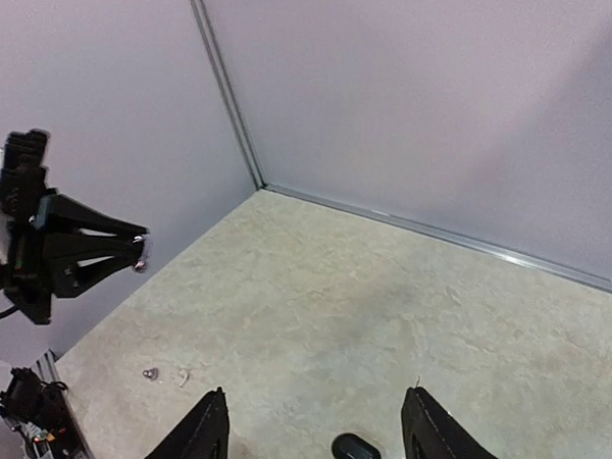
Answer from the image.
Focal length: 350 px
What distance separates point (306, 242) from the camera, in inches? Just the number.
28.6

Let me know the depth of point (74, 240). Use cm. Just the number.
20.0

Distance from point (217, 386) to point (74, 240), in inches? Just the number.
15.1

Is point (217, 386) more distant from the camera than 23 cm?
yes

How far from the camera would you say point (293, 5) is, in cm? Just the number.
55.8

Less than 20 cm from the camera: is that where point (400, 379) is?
no

